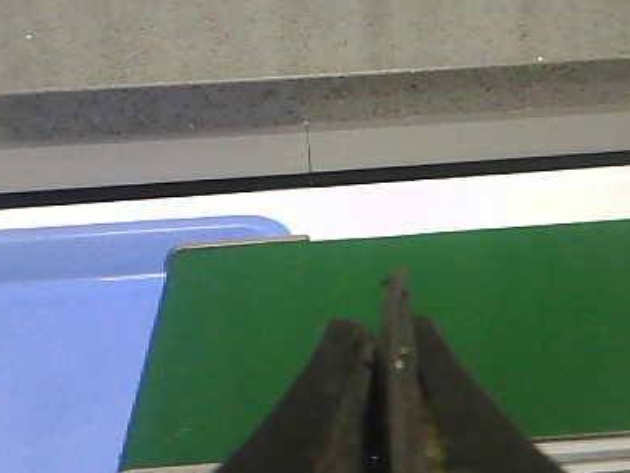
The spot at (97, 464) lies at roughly 41.4 centimeters from the camera.
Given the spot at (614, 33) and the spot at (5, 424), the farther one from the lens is the spot at (614, 33).
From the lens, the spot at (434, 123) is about 60.0 centimeters away.
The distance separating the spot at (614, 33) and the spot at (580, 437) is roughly 39.4 centimeters.
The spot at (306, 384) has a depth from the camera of 9.8 centimeters.
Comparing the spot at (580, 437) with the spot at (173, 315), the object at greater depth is the spot at (173, 315).
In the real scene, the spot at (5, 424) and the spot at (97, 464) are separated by 6.1 centimeters, point to point.
